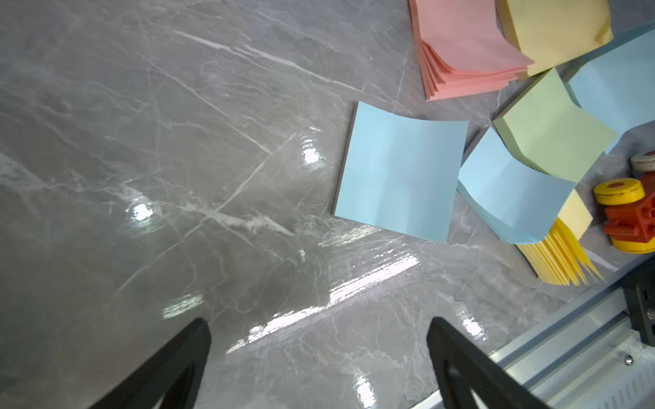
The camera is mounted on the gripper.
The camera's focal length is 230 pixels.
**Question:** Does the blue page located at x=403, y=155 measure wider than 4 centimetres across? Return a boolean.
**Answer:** True

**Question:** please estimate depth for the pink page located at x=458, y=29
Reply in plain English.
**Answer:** Somewhere near 18.0 centimetres.

